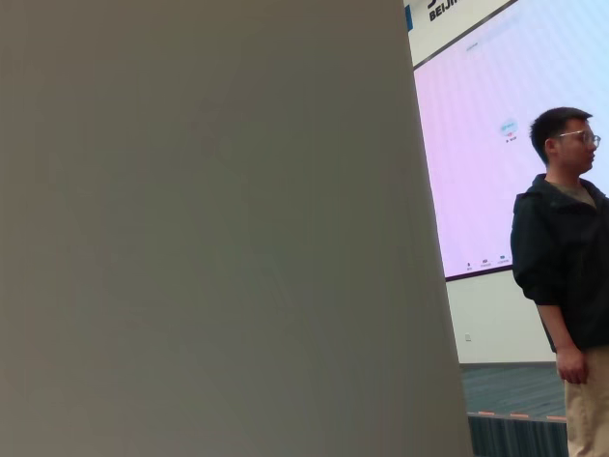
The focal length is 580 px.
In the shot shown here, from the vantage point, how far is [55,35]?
1.294 feet

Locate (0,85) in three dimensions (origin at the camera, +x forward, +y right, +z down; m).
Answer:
(0.374, -0.191, -0.090)

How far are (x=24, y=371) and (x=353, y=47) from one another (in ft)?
1.337

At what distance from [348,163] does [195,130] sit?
15.9 cm

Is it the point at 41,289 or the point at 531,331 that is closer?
the point at 41,289

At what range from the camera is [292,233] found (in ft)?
1.627

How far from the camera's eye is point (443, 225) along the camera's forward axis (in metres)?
4.595

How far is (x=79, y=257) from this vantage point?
0.395 m

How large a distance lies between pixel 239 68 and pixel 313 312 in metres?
0.214

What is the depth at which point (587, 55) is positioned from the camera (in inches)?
148.99

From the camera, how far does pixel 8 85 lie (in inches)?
14.80

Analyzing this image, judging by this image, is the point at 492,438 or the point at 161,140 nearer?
the point at 161,140

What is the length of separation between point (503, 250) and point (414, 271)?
3.845 meters

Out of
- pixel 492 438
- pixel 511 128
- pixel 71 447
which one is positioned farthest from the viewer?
pixel 511 128

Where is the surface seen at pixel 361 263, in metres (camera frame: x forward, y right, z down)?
(0.543, 0.053, 0.032)

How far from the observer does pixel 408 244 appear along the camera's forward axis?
59.4cm

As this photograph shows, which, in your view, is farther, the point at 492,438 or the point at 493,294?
the point at 493,294

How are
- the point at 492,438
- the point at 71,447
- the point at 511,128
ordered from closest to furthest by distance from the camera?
1. the point at 71,447
2. the point at 492,438
3. the point at 511,128

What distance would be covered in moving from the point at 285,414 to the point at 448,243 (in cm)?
425.0

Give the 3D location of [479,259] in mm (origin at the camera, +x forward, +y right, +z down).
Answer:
(4357, 1302, 230)

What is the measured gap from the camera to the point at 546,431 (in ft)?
7.814

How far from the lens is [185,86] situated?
45.2 centimetres

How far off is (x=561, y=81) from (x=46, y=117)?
4.092 meters
